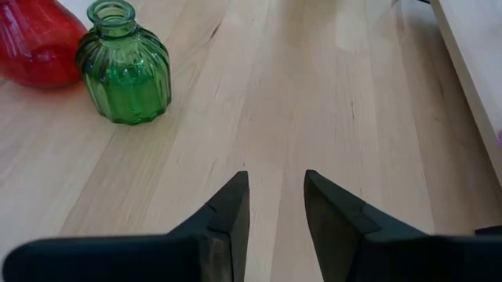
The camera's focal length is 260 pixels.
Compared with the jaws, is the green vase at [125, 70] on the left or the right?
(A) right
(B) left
(B)
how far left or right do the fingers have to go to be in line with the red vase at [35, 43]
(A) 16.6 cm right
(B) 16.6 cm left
(B)
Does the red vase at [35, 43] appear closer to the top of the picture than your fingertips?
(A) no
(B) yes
(B)
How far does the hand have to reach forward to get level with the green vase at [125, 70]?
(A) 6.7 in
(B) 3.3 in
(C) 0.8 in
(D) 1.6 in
(B)
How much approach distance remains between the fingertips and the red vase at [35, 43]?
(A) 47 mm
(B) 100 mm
(B)
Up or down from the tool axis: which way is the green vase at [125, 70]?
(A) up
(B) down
(A)
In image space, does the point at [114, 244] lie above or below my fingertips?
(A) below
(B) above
(A)
